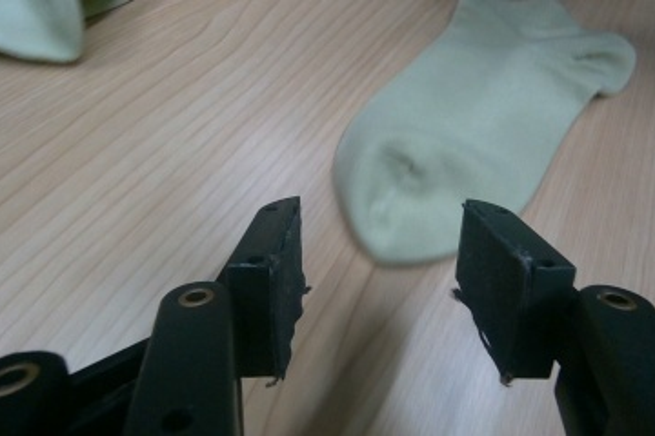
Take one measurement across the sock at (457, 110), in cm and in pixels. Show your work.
Physical size ≈ 7.8 cm
Opposite edges: (410, 67), (537, 183)
Size in the image = sqrt((537 - 410)^2 + (183 - 67)^2) = 172 px
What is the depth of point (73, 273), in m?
0.116
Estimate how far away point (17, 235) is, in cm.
11.9
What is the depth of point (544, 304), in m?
0.071
